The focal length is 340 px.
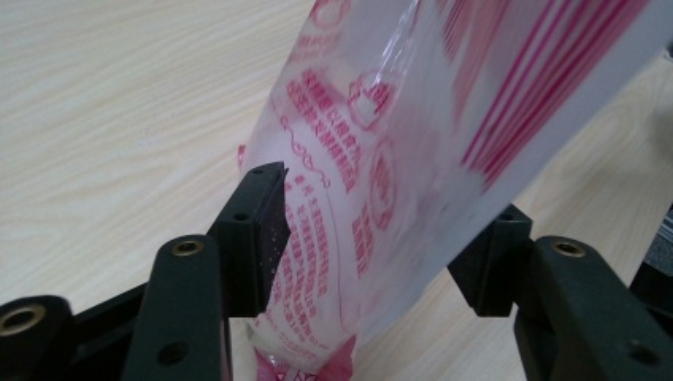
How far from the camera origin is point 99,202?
195 mm

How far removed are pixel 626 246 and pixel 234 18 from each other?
359 mm

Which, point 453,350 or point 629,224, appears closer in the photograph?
point 453,350

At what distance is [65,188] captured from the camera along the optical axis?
199 millimetres

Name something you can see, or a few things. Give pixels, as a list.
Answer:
- bag (381, 159)

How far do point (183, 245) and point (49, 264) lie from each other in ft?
0.49

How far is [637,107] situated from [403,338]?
315 millimetres

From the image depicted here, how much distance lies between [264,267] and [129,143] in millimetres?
189

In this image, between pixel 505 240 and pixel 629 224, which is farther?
pixel 629 224

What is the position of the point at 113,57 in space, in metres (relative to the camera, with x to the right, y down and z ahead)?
(-0.175, -0.104, 0.270)

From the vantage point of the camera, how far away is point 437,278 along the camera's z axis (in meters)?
0.19

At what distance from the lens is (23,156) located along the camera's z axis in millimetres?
208

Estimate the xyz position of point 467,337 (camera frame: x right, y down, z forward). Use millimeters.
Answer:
(68, 75, 174)

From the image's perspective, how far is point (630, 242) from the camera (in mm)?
220

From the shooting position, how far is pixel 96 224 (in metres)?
0.19

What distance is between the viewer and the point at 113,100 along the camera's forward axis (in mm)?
243

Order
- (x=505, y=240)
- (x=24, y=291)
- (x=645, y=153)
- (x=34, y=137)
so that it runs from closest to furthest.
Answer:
(x=505, y=240)
(x=24, y=291)
(x=34, y=137)
(x=645, y=153)

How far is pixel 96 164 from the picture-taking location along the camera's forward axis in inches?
8.28
